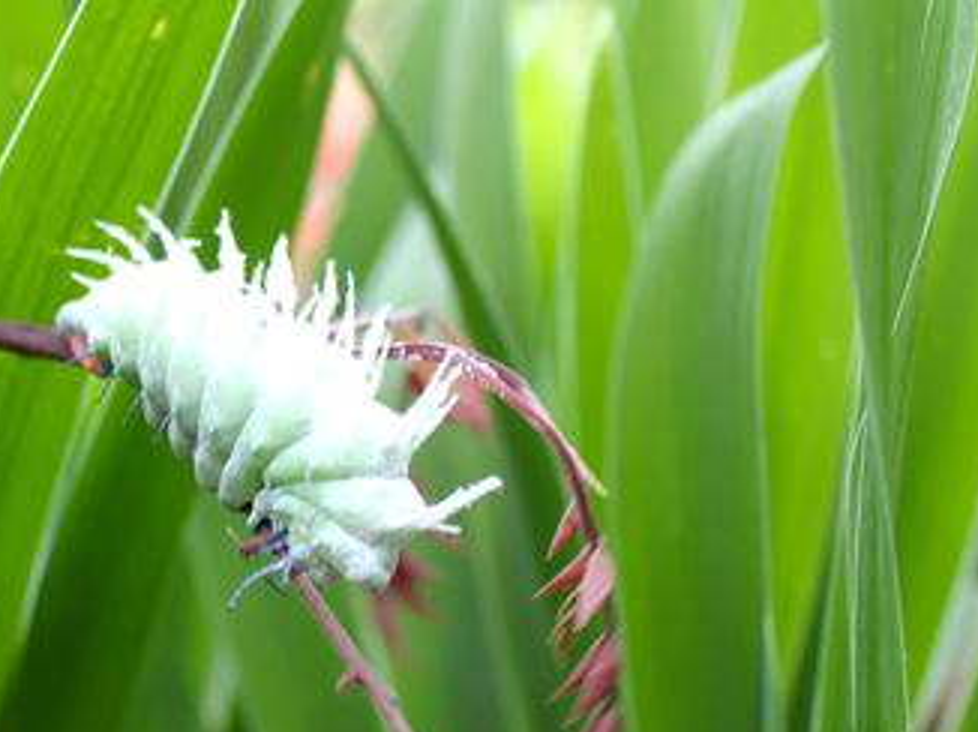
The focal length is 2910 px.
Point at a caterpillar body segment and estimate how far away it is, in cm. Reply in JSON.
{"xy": [271, 397], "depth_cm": 38.8}
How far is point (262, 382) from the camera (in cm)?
38.9
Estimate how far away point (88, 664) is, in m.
0.574
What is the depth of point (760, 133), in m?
0.560
